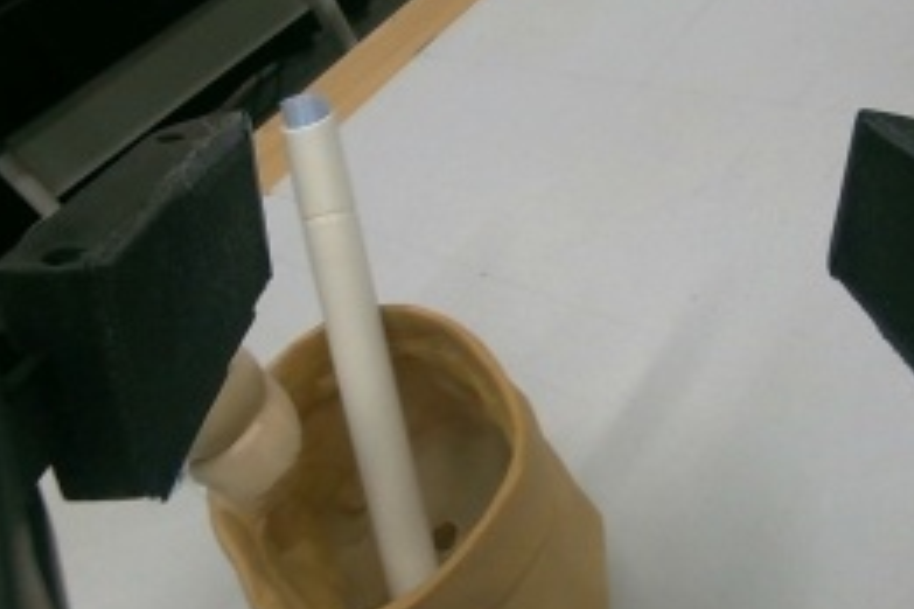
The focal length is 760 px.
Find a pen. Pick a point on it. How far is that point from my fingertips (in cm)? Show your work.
Where the fingertips would meet: at (545, 174), depth ≈ 10.8 cm
Pen: at (351, 351), depth ≈ 16.8 cm
Ahead = object depth − fingertip depth = 16.8 − 10.8 = 6.0 cm
Right of the fingertips ≈ -4.0 cm
Down from the fingertips ≈ 3.7 cm
Distance = √(ahead² + right² + down²) = √(6.0² + (-4.0)² + 3.7²) = 8.1 cm
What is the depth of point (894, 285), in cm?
9.2
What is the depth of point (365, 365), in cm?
16.8
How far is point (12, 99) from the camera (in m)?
1.423
